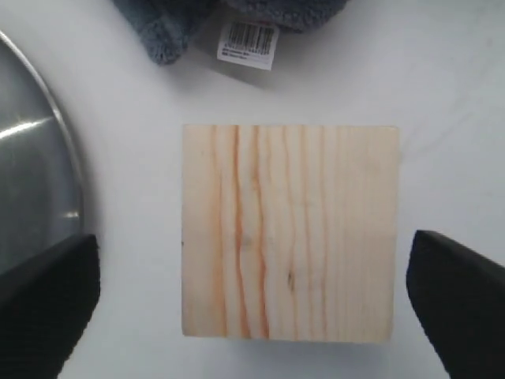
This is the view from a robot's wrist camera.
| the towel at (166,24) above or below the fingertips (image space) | above |
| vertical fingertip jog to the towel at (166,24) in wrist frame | up by 0.072 m |
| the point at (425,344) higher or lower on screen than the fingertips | lower |
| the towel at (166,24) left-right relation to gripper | left |
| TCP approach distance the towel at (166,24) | 0.104 m |
